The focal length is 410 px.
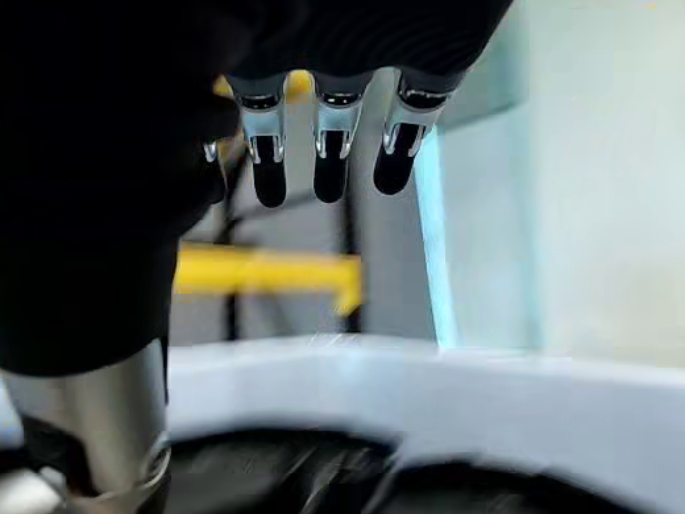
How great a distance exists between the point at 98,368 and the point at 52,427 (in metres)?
0.015

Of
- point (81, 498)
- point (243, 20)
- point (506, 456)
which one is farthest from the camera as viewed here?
point (506, 456)

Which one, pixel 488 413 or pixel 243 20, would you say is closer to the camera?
pixel 243 20

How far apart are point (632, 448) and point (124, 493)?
0.826 feet

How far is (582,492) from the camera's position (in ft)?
0.771

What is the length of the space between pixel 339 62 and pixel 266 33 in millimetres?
22

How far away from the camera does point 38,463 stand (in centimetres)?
7.0

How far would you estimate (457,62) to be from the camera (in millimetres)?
85

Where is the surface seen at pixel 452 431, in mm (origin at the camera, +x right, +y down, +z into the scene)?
(68, 109, 269)

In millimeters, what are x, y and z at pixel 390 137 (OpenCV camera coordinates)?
(17, -44, 158)

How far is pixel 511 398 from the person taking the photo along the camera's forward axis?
0.863 feet

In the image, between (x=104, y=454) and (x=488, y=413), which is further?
(x=488, y=413)

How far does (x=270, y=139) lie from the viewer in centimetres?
14.8

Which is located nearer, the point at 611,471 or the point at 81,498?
the point at 81,498

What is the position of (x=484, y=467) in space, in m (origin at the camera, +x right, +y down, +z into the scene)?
(0.082, 0.124, 0.255)

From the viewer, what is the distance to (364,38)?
0.074 metres

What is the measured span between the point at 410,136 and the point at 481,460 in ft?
0.669

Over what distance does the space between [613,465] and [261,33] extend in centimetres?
27.0

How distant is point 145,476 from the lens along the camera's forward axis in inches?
3.10

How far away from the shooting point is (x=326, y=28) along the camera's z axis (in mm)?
70

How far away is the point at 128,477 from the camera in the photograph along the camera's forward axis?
0.076 meters

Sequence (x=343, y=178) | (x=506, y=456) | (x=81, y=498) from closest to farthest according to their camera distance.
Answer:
(x=81, y=498) < (x=343, y=178) < (x=506, y=456)

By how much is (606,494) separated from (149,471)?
0.245m
